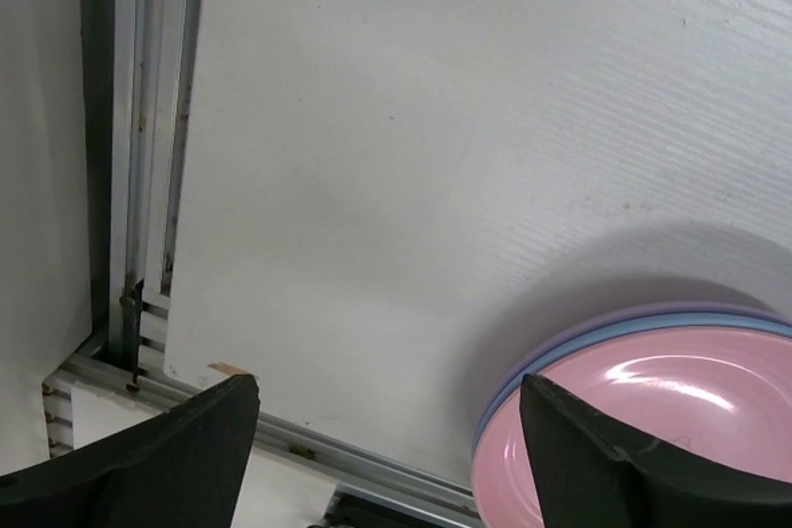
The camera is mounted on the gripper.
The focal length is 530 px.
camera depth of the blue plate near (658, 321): 22.3 cm
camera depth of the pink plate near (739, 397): 26.2 cm
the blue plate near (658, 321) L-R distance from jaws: right: 11.5 cm
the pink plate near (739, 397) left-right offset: right: 17.5 cm
